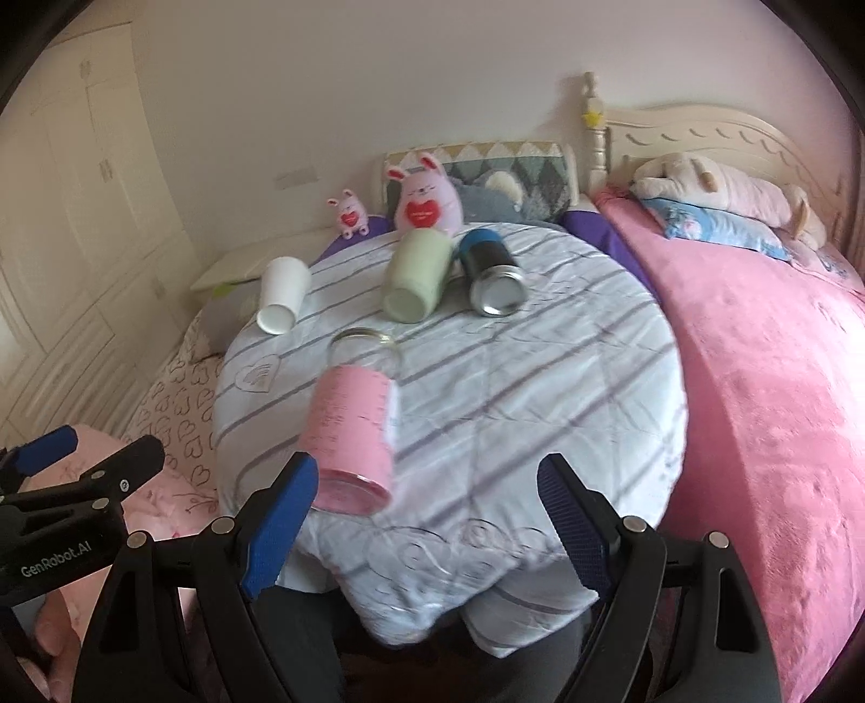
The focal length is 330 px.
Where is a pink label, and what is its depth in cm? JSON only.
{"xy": [350, 423], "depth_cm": 20.2}
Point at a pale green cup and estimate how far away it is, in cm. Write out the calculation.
Pixel: (416, 277)
Edges: (389, 265), (443, 285)
Size in the image = √((443 - 389)² + (285 - 265)²) = 58 px
Actual size ≈ 6.6 cm
Distance from the camera = focal length · actual size / size in the image = 330 · 6.6 / 58 = 37.6 cm
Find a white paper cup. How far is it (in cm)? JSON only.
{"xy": [286, 279], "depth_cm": 40.0}
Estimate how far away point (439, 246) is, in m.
0.377
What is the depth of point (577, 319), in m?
0.330
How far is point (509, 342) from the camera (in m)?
0.322
